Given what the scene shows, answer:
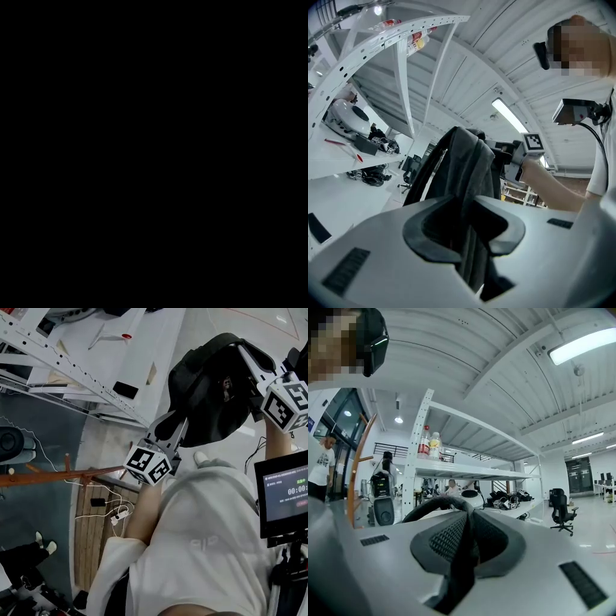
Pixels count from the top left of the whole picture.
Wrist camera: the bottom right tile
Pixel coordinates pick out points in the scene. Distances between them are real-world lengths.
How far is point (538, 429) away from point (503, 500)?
2.195 meters

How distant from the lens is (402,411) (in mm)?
3683

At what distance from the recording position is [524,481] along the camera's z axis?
63.06 inches

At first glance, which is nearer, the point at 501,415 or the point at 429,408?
the point at 429,408

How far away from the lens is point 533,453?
1226 millimetres

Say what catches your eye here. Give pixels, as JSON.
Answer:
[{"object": "strap", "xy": [433, 503]}]

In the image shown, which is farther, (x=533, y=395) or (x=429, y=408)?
(x=533, y=395)

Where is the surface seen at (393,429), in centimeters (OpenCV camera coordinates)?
(-428.1, -196.5, 484.1)

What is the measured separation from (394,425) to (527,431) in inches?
253.20

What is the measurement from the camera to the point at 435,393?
51.96 inches

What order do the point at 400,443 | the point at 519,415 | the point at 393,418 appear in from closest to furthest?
the point at 519,415 → the point at 393,418 → the point at 400,443

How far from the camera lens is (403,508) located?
0.357 m

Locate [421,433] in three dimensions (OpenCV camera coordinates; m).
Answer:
(-0.230, -0.162, 0.493)

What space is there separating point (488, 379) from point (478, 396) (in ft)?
1.502

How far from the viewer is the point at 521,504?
0.979m

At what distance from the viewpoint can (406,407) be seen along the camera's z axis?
3440 mm

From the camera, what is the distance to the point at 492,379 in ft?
3.395

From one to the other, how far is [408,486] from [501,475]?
2.170 feet
